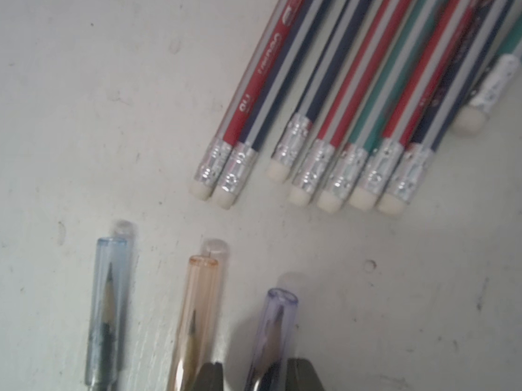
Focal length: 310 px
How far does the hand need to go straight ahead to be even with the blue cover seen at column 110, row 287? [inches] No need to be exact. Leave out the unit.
1
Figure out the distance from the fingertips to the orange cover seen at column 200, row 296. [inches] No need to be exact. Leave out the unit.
1
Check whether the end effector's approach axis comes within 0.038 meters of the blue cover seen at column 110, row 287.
no
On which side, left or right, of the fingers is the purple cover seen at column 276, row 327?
right
